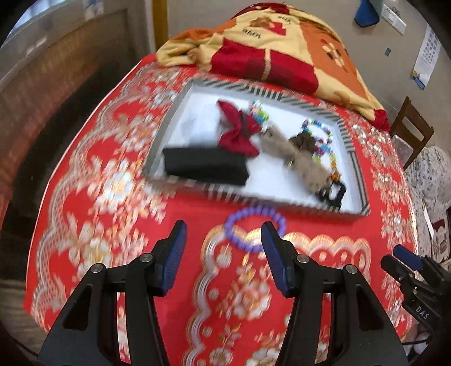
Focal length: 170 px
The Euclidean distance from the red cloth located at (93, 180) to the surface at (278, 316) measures 13 inches.
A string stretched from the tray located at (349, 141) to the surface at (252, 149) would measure 8 inches.
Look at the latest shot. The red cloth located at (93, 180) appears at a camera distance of 8 inches.
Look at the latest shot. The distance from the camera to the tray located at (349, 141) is 11 inches.
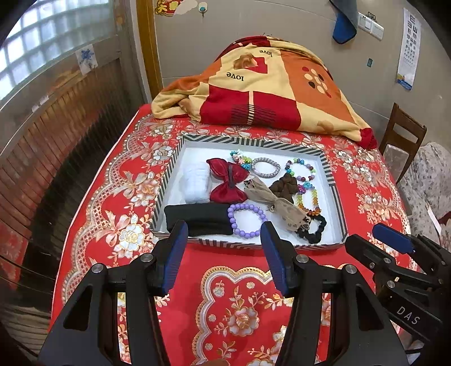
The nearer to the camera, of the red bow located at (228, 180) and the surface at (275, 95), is the red bow located at (228, 180).
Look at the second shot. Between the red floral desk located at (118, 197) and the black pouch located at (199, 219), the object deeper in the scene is the red floral desk.
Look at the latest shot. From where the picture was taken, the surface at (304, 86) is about 18 inches away.
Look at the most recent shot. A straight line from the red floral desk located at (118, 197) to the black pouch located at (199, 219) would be 7 inches long.
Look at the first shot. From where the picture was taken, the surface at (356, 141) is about 13 inches away.
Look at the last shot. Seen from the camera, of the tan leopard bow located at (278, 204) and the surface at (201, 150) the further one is the surface at (201, 150).
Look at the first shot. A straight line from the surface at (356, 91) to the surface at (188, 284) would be 25 inches long.
